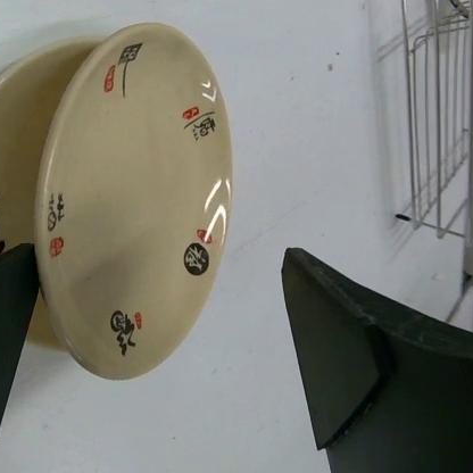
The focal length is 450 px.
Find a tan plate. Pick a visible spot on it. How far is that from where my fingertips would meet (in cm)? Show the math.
Where the fingertips would meet: pixel (159, 254), depth ≈ 14.9 cm
Tan plate: pixel (132, 202), depth ≈ 20.8 cm
Forward = object depth − fingertip depth = 20.8 − 14.9 = 5.9 cm
Right of the fingertips ≈ -1.5 cm
Down from the fingertips ≈ -1.7 cm
Total distance = √(forward² + right² + down²) = √(5.9² + (-1.5)² + (-1.7)²) = 6.3 cm
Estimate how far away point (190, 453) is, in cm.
31.8
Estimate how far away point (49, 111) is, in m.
0.20
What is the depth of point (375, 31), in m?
0.41
